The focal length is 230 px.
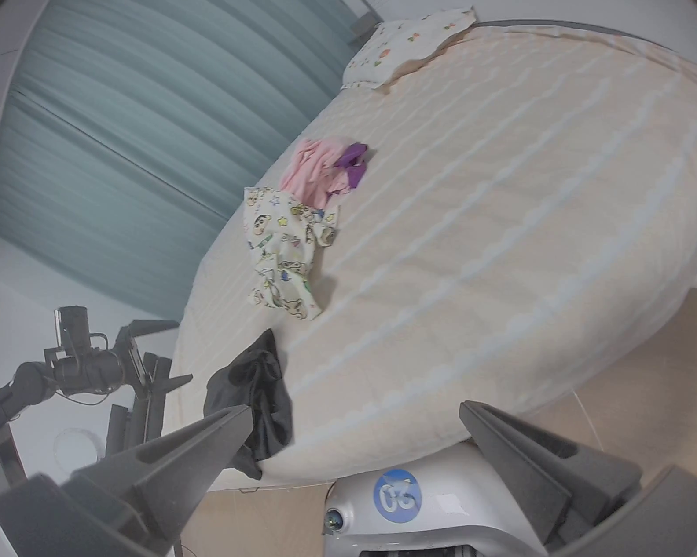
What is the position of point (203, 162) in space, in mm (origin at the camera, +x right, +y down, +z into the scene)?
(-1035, -851, 1385)

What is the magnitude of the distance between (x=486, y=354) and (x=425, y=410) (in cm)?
8.1

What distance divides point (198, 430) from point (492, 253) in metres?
0.263

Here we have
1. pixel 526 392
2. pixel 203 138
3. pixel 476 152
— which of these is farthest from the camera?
pixel 203 138

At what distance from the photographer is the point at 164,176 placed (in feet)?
4.406

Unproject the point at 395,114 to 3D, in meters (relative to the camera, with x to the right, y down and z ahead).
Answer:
(0.115, -0.405, 0.491)

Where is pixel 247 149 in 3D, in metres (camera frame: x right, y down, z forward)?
(-0.708, -0.922, 1.430)

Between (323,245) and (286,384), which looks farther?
(323,245)

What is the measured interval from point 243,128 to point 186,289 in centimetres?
170.5

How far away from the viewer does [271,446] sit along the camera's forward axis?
11.10 inches

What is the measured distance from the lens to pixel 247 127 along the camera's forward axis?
4.359 ft

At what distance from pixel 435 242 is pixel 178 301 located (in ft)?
9.107

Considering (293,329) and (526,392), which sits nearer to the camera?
(526,392)

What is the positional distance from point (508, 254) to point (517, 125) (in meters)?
0.221

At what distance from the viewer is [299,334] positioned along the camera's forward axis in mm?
370

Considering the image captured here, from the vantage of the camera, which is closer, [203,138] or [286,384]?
[286,384]

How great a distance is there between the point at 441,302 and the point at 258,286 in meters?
0.337

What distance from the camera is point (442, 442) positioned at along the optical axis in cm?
19.8

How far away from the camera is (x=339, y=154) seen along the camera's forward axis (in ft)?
1.460

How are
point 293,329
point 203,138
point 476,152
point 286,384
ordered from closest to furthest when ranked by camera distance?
point 476,152, point 286,384, point 293,329, point 203,138

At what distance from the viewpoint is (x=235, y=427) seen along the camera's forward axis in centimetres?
7.4

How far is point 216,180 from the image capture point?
150.3 centimetres

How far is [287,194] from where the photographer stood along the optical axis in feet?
1.542
